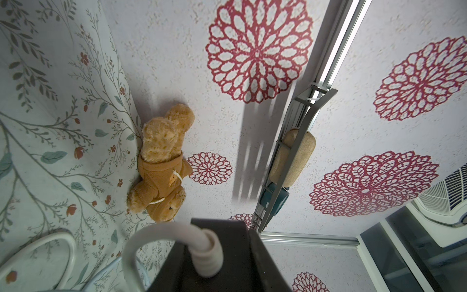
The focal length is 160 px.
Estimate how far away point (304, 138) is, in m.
0.32
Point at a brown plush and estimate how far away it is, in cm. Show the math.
Location: (161, 160)
Edge pixels: (152, 218), (178, 104)
Size in the image = sqrt((178 - 152)**2 + (218 - 104)**2) = 117 px
Real size ~ 27.8 cm
Depth = focal length * real size / size in the image = 160 * 27.8 / 117 = 38.0 cm
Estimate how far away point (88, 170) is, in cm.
24.5
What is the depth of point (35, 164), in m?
0.17
